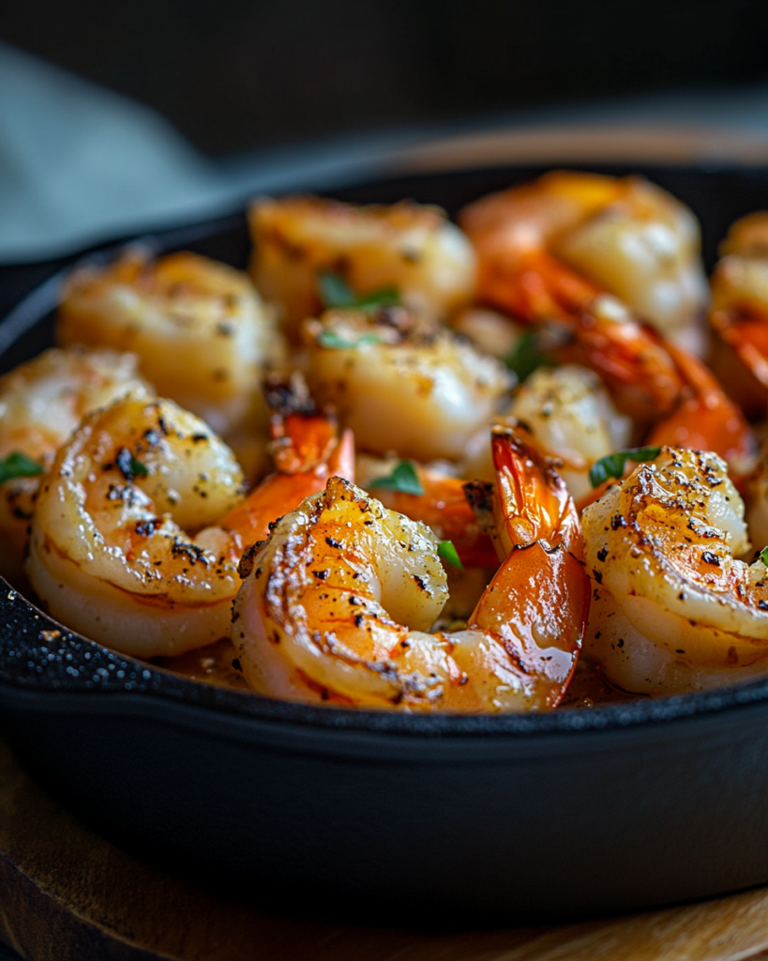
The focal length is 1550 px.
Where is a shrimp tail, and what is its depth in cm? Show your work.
Pixel: (293, 459)
Opposite edges: (253, 542), (317, 409)
Size in the image = sqrt((317 - 253)**2 + (542 - 409)**2) = 148 px
True size ~ 2.5 cm
Depth = focal length * true size / size in the image = 1550 * 2.5 / 148 = 26.2 cm
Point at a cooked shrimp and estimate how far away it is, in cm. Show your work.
Pixel: (397, 590)
Opposite edges: (235, 618), (587, 587)
Size in the image = sqrt((587 - 235)**2 + (618 - 587)**2) = 353 px
True size ~ 5.1 cm
Depth = focal length * true size / size in the image = 1550 * 5.1 / 353 = 22.4 cm
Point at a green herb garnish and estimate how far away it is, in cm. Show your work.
Pixel: (349, 297)
Opposite edges: (318, 287), (399, 302)
Size in the image = sqrt((399 - 318)**2 + (302 - 287)**2) = 82 px
True size ~ 1.8 cm
Depth = focal length * true size / size in the image = 1550 * 1.8 / 82 = 34.0 cm
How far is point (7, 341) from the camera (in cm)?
33.3
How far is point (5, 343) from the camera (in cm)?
33.2
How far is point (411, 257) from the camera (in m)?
0.33
